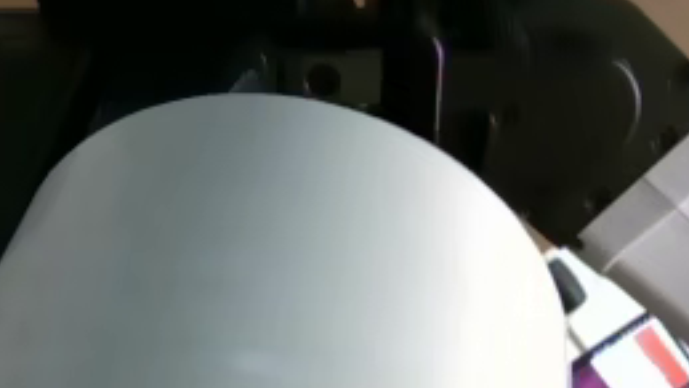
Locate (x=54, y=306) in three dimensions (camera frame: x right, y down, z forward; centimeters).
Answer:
(-2.8, 1.1, 8.0)

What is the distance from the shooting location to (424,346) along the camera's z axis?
8.1 cm

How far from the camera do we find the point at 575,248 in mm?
243

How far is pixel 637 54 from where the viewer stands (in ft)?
0.71

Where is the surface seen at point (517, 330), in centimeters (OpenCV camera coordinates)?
(1.7, 1.4, 9.3)

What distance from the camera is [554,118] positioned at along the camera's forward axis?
0.711 feet

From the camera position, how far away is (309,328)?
77 mm

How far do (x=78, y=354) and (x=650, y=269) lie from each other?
0.20 m

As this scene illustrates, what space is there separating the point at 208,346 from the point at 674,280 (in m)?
0.20

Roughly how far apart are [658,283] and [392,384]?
7.59 inches

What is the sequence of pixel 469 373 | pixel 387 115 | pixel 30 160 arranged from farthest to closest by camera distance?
pixel 387 115
pixel 30 160
pixel 469 373

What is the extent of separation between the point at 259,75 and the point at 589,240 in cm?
13.5

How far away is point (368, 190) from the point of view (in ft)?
0.30

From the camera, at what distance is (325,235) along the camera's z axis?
8.5cm

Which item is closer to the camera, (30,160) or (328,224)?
(328,224)

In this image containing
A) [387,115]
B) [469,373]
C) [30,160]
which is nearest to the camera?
[469,373]

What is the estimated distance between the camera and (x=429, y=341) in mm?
82

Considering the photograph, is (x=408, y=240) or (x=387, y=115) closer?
(x=408, y=240)

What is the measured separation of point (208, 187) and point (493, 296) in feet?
0.10

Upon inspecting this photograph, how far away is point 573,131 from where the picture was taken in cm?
21.9

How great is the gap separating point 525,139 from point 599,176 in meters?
0.02

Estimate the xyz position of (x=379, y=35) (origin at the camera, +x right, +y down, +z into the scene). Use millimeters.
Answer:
(5, -28, 157)
